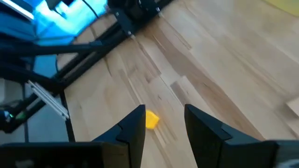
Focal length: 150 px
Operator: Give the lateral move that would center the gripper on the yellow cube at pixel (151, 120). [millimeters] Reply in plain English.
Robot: For the fingers to line up with the yellow cube at pixel (151, 120), the hand should shift 11 mm to the left.
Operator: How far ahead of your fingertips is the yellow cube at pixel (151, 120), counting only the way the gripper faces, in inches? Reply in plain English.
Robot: The gripper's remaining advance to be level with the yellow cube at pixel (151, 120) is 7.6 in.
